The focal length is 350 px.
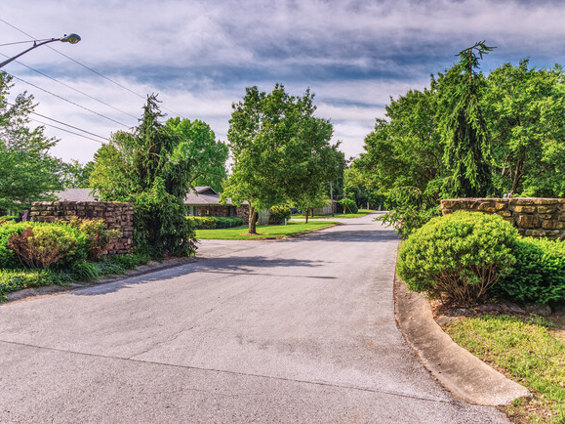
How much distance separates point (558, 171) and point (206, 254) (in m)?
18.0

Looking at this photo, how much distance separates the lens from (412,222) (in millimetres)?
10184

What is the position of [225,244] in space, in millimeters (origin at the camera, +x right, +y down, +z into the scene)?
(-2933, 1689, 18003)

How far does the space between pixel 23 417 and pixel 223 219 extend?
30.3 meters

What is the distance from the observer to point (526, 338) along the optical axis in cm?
401

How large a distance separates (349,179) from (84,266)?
66151mm

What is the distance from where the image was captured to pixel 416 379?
3.46 metres

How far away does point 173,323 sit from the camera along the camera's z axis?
5.25 meters

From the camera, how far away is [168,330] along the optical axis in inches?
194

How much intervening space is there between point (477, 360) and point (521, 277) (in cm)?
204

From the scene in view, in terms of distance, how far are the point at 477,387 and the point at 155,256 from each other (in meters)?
10.4

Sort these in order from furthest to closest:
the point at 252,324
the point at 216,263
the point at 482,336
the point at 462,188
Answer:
the point at 216,263, the point at 462,188, the point at 252,324, the point at 482,336

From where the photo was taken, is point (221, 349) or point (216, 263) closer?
point (221, 349)

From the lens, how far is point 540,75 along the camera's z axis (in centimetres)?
1944

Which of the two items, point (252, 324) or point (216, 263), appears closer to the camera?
point (252, 324)

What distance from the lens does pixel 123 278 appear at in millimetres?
8832

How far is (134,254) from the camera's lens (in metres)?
10.8

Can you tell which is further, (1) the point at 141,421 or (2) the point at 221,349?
(2) the point at 221,349

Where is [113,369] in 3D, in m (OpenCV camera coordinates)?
(-1.77, 1.65, 3.65)

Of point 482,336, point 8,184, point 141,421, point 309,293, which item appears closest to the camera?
point 141,421

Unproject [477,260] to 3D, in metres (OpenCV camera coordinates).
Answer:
(2.60, 0.64, 4.64)

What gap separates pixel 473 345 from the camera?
12.9 ft

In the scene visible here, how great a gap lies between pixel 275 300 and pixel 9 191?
1861 centimetres
